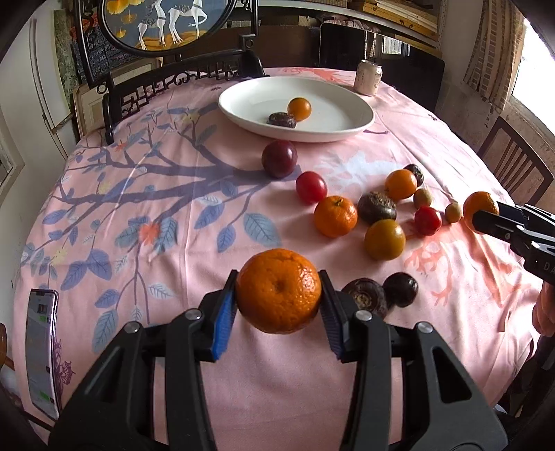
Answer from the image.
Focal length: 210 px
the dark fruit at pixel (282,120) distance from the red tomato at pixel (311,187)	4.8 in
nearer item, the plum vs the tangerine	the tangerine
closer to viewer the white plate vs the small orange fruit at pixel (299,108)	the small orange fruit
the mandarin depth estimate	3.6 in
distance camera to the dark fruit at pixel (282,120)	10.3 in
